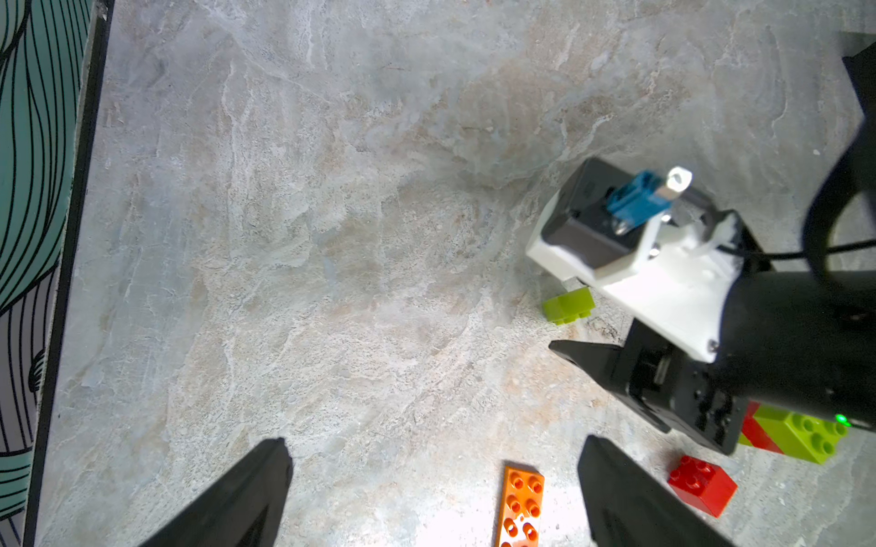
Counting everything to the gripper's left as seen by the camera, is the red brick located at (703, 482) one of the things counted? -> No.
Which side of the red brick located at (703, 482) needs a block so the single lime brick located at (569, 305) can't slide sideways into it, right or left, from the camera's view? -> Left.
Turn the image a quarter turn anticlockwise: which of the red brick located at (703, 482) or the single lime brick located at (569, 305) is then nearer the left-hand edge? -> The single lime brick.
